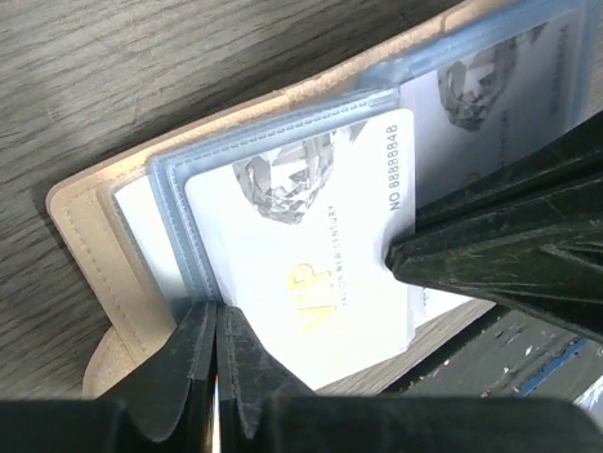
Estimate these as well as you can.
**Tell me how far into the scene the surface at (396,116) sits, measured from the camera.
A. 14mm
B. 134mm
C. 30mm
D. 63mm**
B.

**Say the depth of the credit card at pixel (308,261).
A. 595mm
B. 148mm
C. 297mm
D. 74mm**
B.

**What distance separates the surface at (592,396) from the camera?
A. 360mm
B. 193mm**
A.

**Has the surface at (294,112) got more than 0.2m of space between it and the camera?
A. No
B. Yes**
A.

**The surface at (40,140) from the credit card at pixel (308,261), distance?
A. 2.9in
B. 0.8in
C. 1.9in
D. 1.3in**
A.

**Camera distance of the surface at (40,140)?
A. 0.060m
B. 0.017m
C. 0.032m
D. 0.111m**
D.

